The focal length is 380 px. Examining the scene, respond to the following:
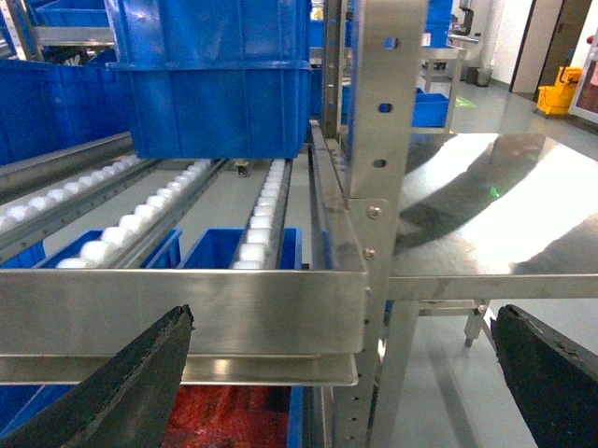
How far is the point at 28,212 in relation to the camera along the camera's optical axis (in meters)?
0.44

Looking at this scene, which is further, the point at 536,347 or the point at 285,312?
the point at 285,312

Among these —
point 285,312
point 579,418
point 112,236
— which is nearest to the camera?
point 579,418

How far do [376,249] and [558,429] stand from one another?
0.31m

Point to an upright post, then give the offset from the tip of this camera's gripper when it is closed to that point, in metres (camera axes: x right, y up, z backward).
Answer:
(384, 140), offset (0.058, 0.101, -0.221)

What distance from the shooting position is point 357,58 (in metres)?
0.29

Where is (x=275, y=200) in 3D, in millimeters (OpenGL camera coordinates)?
(-38, 39, -464)

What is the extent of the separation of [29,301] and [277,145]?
497 millimetres

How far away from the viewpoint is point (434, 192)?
679 mm

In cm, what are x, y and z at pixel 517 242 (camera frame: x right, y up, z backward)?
(29.9, -1.5, -53.1)

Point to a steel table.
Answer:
(495, 205)

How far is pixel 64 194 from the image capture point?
0.51 meters

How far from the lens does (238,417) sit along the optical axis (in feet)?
2.24

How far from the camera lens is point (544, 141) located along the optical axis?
0.93 m

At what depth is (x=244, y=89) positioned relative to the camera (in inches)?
25.33

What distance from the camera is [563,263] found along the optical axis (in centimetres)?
48.4

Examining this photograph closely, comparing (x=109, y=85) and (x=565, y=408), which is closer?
(x=565, y=408)

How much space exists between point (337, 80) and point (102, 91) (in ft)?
1.76

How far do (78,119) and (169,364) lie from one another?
2.714 ft
